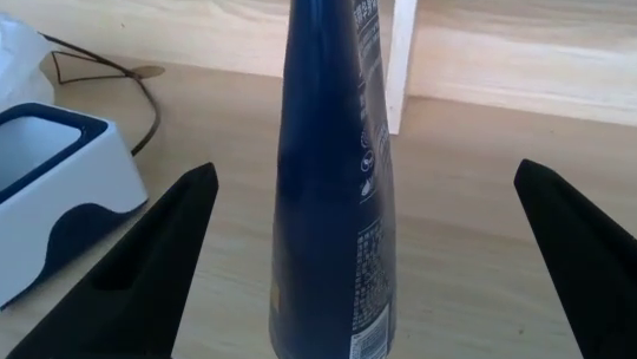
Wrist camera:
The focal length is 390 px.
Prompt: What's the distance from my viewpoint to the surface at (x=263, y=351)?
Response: I'd say 20.4 cm.

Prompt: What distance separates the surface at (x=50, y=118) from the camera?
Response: It's roughly 27.4 cm from the lens.

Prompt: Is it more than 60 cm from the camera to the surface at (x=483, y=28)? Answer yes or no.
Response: no

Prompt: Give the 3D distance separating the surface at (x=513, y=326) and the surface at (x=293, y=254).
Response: Straight line: 16.7 cm.

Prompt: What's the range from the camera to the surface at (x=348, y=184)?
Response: I'd say 9.2 cm.

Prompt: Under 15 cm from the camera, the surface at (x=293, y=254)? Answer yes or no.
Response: yes

